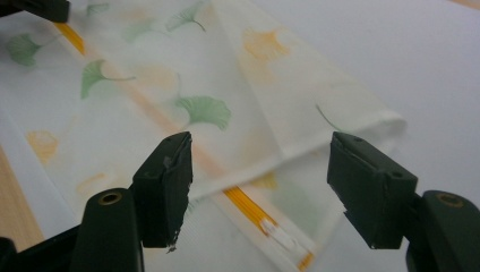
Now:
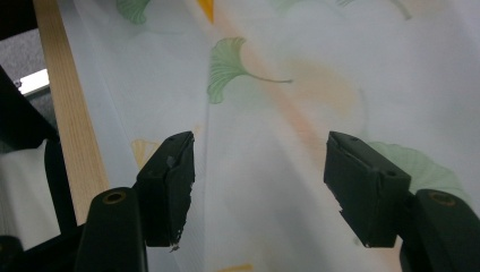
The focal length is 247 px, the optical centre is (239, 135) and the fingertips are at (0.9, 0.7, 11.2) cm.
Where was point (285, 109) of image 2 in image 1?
[131, 93]
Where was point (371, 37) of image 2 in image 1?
[186, 45]
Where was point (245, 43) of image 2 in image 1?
[105, 62]
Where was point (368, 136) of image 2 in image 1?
[180, 96]
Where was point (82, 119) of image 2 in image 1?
out of view
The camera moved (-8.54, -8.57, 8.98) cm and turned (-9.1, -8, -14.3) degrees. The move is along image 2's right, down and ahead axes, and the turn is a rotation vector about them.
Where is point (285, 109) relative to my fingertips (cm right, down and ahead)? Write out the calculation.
Same point in image 1: (131, 93)
Lens distortion: small
With the camera's turn undone = (131, 93) rotated by (9.1, 8, 14.3) degrees = (184, 33)
Disparity in x = 184 − 285 = -101 px
Pixels from centre = 184 − 239 = -55 px
Depth = (focal length × move right − pixels from centre × move ahead) / disparity = (247 × (-8.54) − (-55) × 8.98) / (-101) = (-2109.38 − (-493.9)) / (-101) = -1615.48 / (-101) = 16.0 cm
Right of the camera = (x − centre x) × depth / focal length = (285 − 239) × 16.0 / 247 = 3.0 cm
Down from the camera = (y − centre y) × depth / focal length = (109 − 135) × 16.0 / 247 = -1.7 cm
From the fingertips = (right, down, depth) − fingertips = (3.0, -1.7, 16.0) − (0.9, 0.7, 11.2) = (2.1, -2.4, 4.8) cm
Between the fingers? no
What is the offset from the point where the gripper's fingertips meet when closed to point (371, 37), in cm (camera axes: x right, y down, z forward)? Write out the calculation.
Same point in image 1: (186, 45)
Lens distortion: small
With the camera's turn undone = (186, 45) rotated by (9.1, 8, 14.3) degrees = (249, -8)
Disparity in x = 249 − 371 = -122 px
Pixels from centre = 249 − 239 = 10 px
Depth = (focal length × move right − pixels from centre × move ahead) / disparity = (247 × (-8.54) − 10 × 8.98) / (-122) = (-2109.38 − 89.8) / (-122) = -2199.18 / (-122) = 18.0 cm
Right of the camera = (x − centre x) × depth / focal length = (371 − 239) × 18.0 / 247 = 9.6 cm
Down from the camera = (y − centre y) × depth / focal length = (37 − 135) × 18.0 / 247 = -7.1 cm
From the fingertips = (right, down, depth) − fingertips = (9.6, -7.1, 18.0) − (0.9, 0.7, 11.2) = (8.7, -7.8, 6.8) cm
Between the fingers? no
